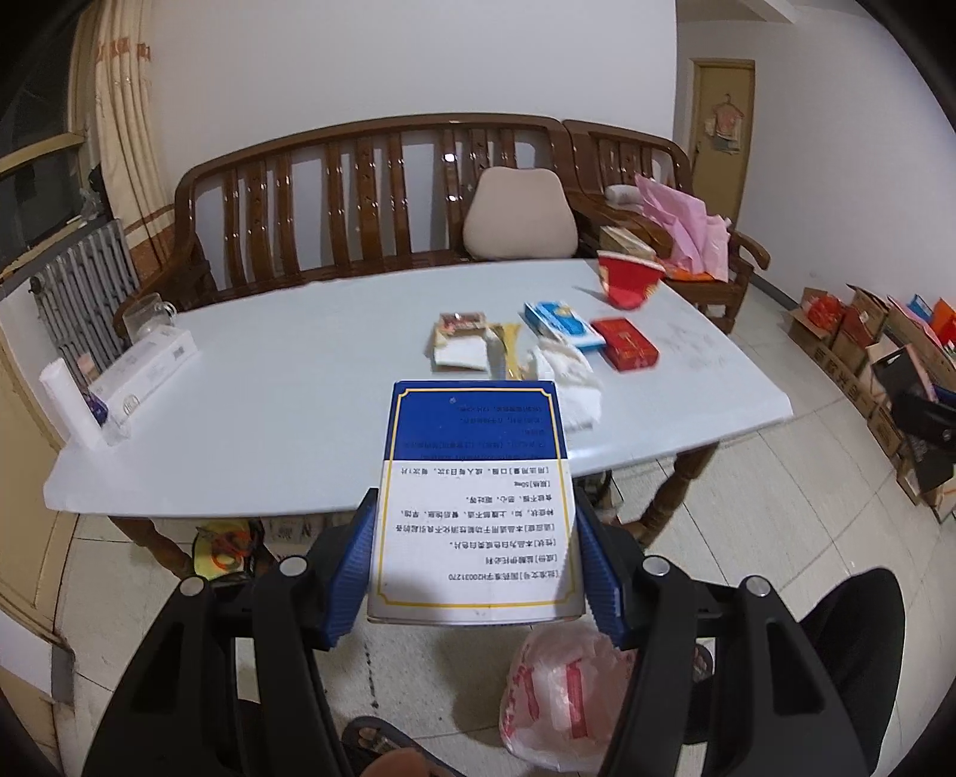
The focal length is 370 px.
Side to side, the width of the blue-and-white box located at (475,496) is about 5.9 centimetres.
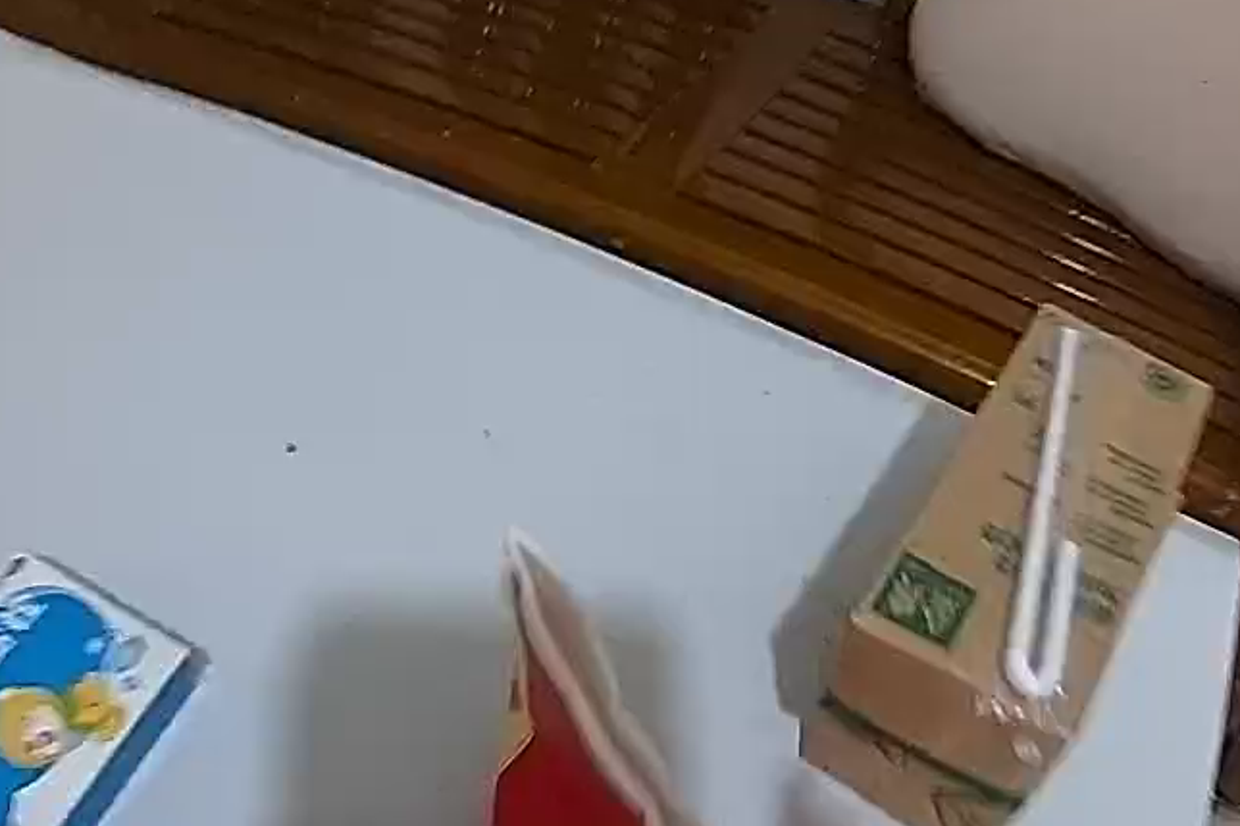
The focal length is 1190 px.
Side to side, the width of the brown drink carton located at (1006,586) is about 5.4 centimetres.
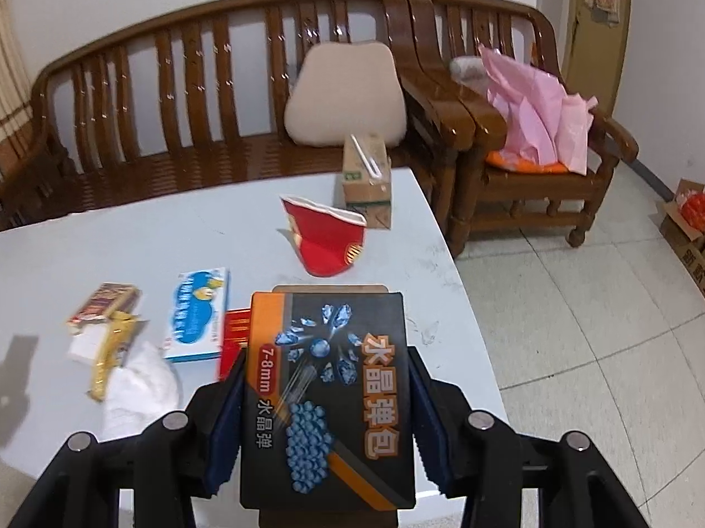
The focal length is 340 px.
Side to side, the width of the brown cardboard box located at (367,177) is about 5.6 centimetres.
